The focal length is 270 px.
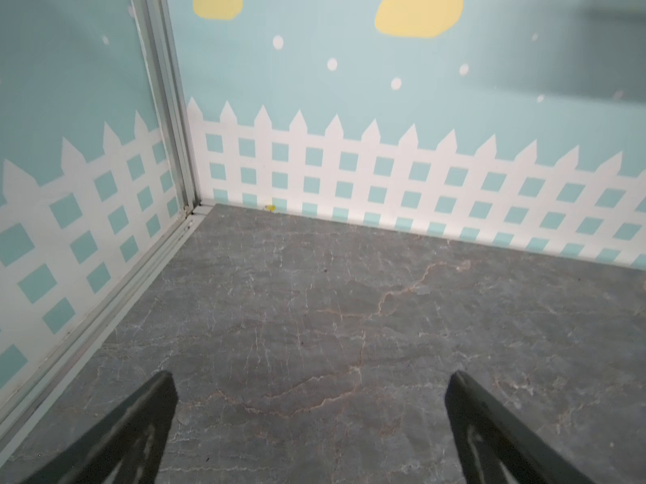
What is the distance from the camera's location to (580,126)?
0.404 metres

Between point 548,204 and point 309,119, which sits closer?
point 309,119

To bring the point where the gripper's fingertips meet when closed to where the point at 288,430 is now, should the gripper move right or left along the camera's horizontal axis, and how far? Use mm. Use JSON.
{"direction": "left", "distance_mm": 25}

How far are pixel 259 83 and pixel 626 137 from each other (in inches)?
21.38

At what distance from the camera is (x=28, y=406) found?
0.230 metres

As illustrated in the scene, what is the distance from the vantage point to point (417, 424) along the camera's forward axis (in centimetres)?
25.2

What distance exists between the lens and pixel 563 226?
491 millimetres

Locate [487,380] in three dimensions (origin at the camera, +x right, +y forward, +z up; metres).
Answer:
(0.169, 0.292, -0.132)

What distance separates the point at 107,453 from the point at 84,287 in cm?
36.8

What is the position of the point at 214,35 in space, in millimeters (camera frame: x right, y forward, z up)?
(-160, 381, 285)

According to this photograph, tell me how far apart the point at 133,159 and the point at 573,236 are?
0.738m

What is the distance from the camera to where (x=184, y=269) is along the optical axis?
0.359m

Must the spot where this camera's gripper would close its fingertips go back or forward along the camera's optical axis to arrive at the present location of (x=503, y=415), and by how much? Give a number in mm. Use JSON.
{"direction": "back", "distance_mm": 19}

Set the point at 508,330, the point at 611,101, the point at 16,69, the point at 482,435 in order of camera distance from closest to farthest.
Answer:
the point at 482,435 < the point at 16,69 < the point at 508,330 < the point at 611,101

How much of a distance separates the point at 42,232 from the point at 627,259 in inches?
34.50

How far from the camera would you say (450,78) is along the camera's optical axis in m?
0.386

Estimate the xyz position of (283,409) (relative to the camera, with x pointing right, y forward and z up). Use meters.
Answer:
(-0.037, 0.247, -0.141)

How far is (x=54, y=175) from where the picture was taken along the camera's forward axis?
0.275m

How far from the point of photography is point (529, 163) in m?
0.439

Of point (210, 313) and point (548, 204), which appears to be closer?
point (210, 313)

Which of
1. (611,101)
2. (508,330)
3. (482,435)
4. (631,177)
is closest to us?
(482,435)

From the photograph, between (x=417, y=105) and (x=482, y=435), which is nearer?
(x=482, y=435)

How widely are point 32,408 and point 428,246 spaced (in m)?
0.502

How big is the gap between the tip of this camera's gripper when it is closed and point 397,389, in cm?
21.2

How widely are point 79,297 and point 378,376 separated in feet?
1.212

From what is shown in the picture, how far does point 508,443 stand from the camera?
2.80 inches

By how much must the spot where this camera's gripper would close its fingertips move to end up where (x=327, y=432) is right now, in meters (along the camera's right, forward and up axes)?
(0.009, 0.142, -0.105)
